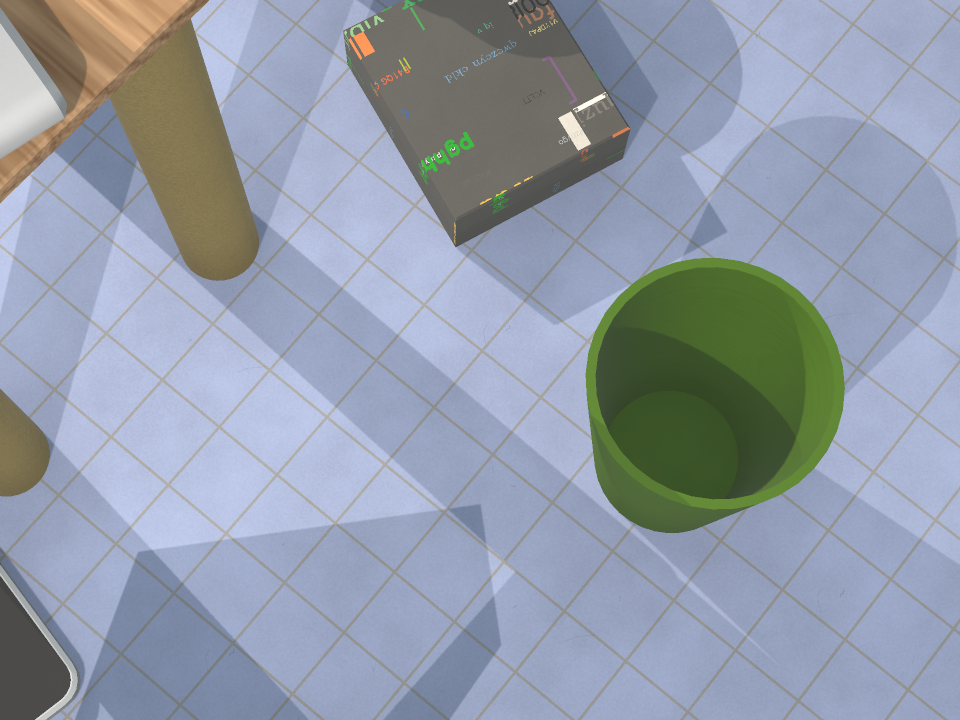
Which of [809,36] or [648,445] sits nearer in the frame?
[648,445]

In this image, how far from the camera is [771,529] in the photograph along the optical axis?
63.4cm

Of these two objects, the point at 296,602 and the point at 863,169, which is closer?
the point at 296,602

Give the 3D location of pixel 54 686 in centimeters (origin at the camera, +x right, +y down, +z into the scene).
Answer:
(-14.5, 11.2, 60.7)

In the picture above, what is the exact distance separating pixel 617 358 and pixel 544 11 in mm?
148

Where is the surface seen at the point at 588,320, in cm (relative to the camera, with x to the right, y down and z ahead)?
(4.0, -1.5, 65.2)

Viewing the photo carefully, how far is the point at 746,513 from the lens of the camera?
63.5cm

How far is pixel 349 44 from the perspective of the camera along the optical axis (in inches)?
25.58

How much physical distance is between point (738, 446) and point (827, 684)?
0.089 meters

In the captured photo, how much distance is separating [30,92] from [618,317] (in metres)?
0.194

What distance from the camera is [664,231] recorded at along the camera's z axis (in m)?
0.662

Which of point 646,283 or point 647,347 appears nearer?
point 646,283

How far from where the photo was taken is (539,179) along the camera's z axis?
637mm

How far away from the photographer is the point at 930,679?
24.45 inches

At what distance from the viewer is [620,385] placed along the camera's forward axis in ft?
2.001

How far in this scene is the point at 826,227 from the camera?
0.663 metres

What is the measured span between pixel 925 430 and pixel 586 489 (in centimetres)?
12.5
